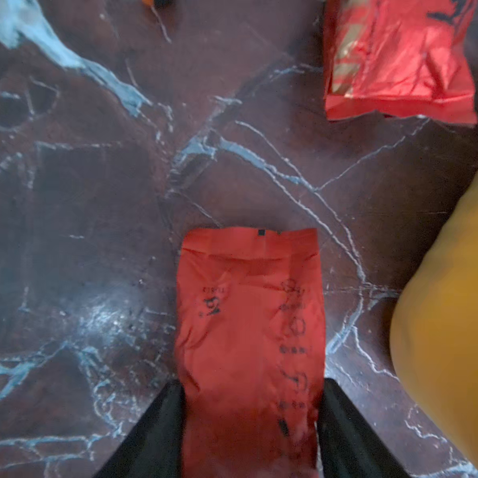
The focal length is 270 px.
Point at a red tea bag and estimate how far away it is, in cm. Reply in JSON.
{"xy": [251, 301], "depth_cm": 9.5}
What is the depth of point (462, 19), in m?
0.09
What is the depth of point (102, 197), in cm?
10.9
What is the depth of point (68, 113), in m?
0.10
